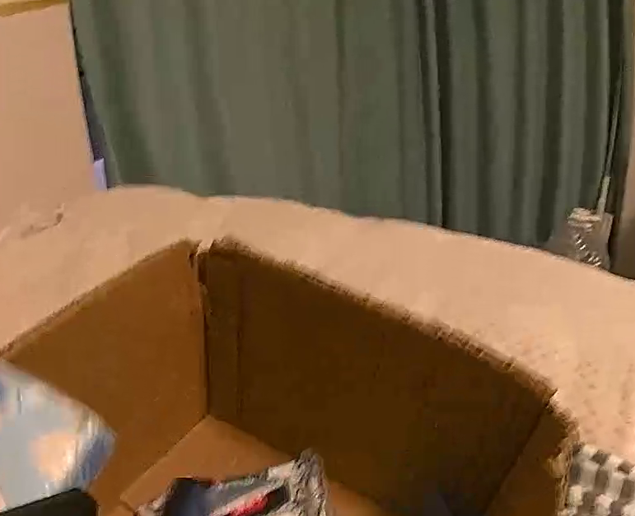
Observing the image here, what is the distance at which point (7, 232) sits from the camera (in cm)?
74.2

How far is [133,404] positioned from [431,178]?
2.171 metres

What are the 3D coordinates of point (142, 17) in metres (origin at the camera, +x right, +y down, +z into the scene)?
(-0.391, -0.571, 1.031)

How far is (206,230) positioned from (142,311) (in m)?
0.410

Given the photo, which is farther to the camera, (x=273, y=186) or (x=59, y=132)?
(x=273, y=186)

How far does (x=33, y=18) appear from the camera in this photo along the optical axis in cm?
81.0

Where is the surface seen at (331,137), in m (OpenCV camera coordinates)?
(0.047, -0.417, 1.710)

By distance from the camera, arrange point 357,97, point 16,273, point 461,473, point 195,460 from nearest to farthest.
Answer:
point 461,473
point 195,460
point 16,273
point 357,97

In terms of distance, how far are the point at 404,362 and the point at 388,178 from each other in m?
1.929

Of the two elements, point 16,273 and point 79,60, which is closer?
point 16,273

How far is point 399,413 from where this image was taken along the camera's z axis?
0.845 feet

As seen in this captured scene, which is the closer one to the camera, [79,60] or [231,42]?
[79,60]

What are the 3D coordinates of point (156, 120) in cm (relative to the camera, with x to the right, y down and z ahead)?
(-37.2, -33.5, 112.8)

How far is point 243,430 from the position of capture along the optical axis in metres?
0.334

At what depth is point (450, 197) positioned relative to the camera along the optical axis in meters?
2.334

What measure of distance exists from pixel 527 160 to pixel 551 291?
1.816 m

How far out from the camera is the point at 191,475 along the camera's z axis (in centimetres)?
30.2

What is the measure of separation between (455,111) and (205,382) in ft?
6.857

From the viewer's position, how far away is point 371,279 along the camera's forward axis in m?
0.500

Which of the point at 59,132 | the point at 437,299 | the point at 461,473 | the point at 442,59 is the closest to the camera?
the point at 461,473

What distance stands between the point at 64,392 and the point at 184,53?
3.621 feet

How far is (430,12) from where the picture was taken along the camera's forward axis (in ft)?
6.645

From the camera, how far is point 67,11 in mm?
869
